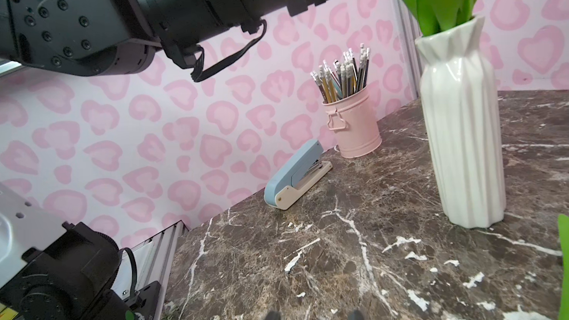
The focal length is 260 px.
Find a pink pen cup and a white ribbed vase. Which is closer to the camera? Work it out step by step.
Pink pen cup: pixel (351, 115), depth ≈ 48.8 cm
White ribbed vase: pixel (458, 84), depth ≈ 20.8 cm
Comparison: 20.8 < 48.8
Closer to the camera: white ribbed vase
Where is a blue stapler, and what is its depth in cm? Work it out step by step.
Location: (302, 171)
Endpoints: (267, 202), (323, 151)
Span in pixels = √((323 − 267)² + (202 − 151)²) = 76 px
True span ≈ 14.5 cm
Depth = focal length × true span ÷ span in pixels = 260 × 14.5 ÷ 76 = 49.6 cm
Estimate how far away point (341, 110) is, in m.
0.486
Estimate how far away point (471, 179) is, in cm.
24.2
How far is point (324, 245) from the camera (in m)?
0.341
